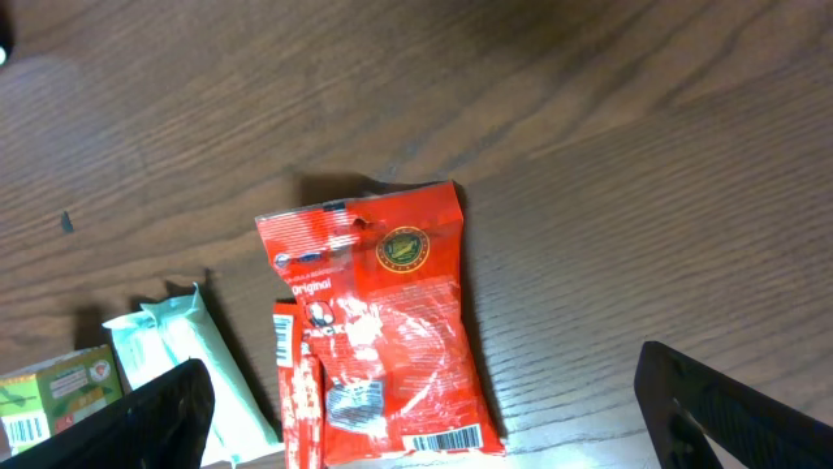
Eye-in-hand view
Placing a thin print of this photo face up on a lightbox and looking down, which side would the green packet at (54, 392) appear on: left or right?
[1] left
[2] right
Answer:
1
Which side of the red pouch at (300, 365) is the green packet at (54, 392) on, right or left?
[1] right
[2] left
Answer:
2
